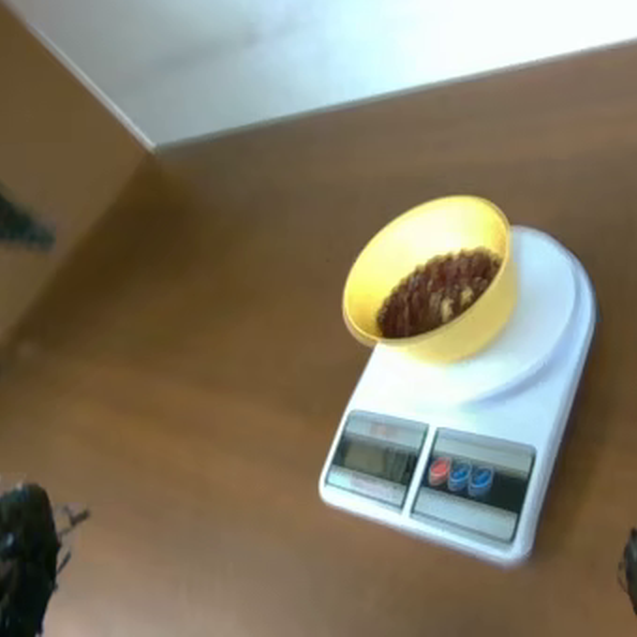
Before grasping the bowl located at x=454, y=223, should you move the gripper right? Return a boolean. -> true
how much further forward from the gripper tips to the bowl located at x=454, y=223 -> 33.5 centimetres from the fingertips.
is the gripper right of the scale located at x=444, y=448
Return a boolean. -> false
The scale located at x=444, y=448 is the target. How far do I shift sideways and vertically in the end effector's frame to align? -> It's 5.7 centimetres to the right and 17.1 centimetres down in the gripper's frame.
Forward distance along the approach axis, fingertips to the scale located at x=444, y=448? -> 23.4 centimetres from the fingertips.
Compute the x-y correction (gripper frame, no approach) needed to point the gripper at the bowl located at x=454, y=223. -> Aligning the claw with the bowl located at x=454, y=223 in gripper coordinates takes 6.9 centimetres to the right and 5.7 centimetres down.
